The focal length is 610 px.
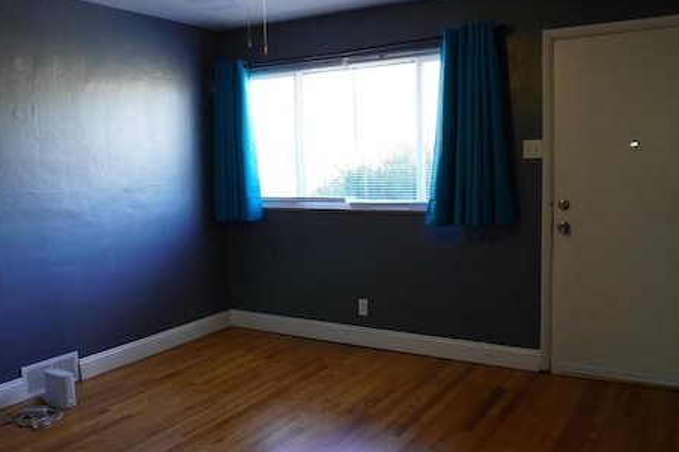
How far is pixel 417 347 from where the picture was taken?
4.21 meters

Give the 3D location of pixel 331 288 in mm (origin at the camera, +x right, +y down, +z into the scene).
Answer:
(-58, 463, 4549)

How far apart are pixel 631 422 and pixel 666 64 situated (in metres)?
1.89

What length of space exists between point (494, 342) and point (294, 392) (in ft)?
4.37

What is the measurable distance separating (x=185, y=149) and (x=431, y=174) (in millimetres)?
1842

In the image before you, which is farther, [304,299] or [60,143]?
[304,299]

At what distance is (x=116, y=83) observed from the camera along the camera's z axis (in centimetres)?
398

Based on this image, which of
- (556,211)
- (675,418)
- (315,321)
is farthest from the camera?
(315,321)

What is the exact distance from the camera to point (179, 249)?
14.9 ft

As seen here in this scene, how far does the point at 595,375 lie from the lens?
3.67 meters

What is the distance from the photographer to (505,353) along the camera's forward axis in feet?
12.8

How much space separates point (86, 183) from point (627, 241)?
128 inches

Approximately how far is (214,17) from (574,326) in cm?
315

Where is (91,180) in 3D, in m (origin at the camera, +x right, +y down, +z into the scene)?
(-1.58, -0.29, 3.84)

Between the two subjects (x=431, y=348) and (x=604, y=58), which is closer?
(x=604, y=58)

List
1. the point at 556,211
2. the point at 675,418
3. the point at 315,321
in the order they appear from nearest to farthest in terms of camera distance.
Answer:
the point at 675,418, the point at 556,211, the point at 315,321

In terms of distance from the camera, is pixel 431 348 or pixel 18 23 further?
pixel 431 348

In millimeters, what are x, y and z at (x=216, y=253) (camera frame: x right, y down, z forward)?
(-994, 223, 4890)

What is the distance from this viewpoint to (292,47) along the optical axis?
4.51 metres

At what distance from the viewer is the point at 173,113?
4433 millimetres

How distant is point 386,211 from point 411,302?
25.5 inches

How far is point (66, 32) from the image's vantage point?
12.0ft

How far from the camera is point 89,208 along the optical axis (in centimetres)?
384
